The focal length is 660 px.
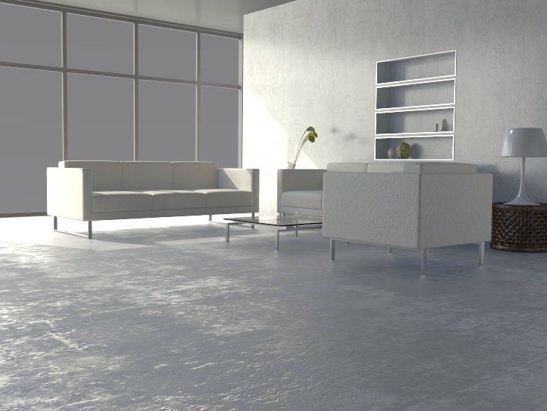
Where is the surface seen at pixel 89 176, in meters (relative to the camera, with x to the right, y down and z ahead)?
(-1.53, -0.24, 5.48)

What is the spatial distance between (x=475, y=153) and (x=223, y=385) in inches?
176

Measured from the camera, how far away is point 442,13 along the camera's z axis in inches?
238

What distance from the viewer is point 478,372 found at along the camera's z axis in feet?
6.81

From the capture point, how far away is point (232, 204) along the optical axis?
21.1 feet

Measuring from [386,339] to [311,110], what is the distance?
5.17 m

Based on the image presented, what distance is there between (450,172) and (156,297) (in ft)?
6.58

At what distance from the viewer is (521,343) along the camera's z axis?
7.95 feet

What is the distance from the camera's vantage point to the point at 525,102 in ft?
17.9

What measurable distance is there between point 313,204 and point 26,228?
109 inches

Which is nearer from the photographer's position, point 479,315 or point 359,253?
point 479,315

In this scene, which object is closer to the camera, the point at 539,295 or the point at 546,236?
the point at 539,295

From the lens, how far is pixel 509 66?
18.2ft

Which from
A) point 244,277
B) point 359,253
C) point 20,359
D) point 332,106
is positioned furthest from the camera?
point 332,106

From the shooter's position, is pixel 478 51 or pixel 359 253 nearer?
pixel 359 253

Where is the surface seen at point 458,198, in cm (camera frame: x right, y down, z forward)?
(113, -4, 405)

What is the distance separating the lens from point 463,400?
183cm

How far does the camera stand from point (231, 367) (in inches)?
82.2

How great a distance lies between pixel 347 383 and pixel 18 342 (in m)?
1.20

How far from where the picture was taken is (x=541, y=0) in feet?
17.5

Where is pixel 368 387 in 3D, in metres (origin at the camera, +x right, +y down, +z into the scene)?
(0.27, 0.53, 1.92)

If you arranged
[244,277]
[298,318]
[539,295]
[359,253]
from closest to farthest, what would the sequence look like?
[298,318]
[539,295]
[244,277]
[359,253]

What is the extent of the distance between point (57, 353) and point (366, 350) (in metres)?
1.05
